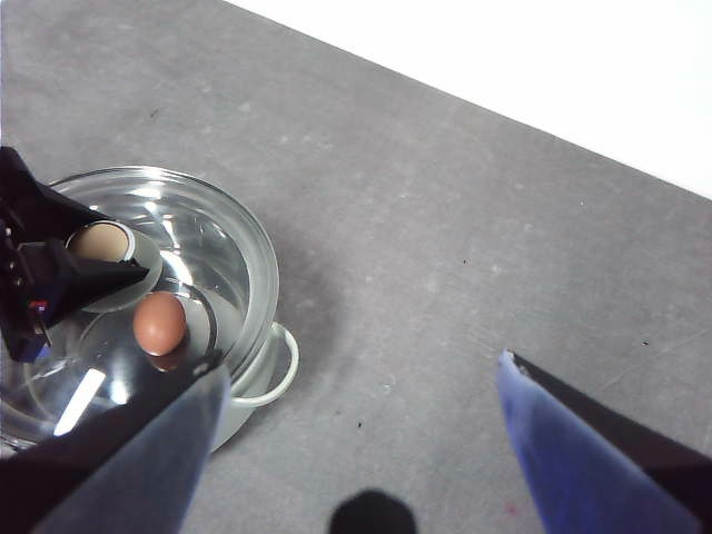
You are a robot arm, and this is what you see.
Q: If you ran np.flipud on the photo, which side would the lid appear on, left or right?
A: left
Q: If this photo were flipped top to bottom, which half would the lid appear in, left or right?
A: left
Q: Should the camera pan left to bring the brown egg at (161, 323) to the centre of the shot?
A: yes
